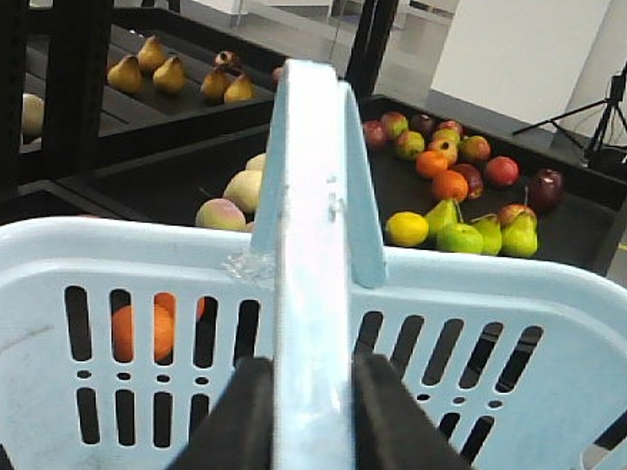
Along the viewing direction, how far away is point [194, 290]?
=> Around 27.9 cm.
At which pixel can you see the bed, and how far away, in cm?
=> Not in frame.
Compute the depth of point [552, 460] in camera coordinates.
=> Around 31.6 cm.
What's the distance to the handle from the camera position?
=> Around 16.4 cm.
